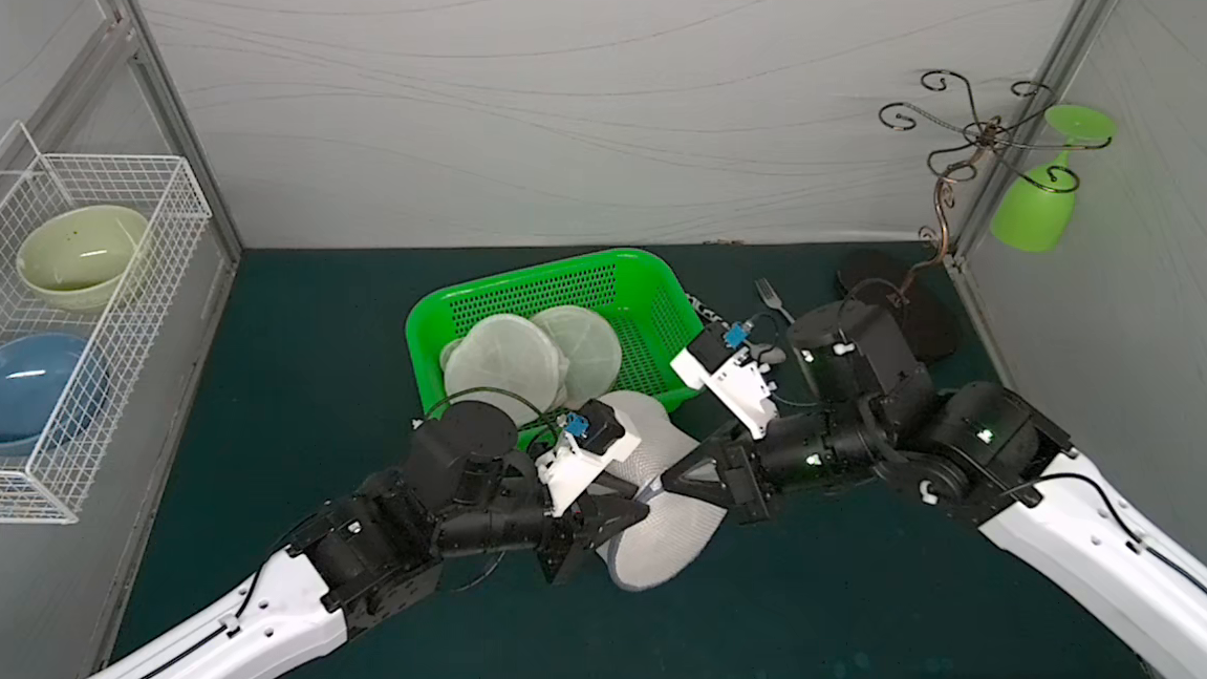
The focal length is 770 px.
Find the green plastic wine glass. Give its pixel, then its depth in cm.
(1036, 210), 96.5 cm
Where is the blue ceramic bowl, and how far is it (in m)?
(5, 398), 0.659 m
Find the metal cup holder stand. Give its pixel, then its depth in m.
(992, 133), 0.917 m
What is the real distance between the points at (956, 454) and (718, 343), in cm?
19.3
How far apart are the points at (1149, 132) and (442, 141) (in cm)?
88.4
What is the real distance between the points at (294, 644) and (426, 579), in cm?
9.2
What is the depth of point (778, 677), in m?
0.83
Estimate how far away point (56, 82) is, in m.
0.85
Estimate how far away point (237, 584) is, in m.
0.49
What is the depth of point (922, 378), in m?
0.52
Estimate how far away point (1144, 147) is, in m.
0.90
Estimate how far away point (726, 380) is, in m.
0.60
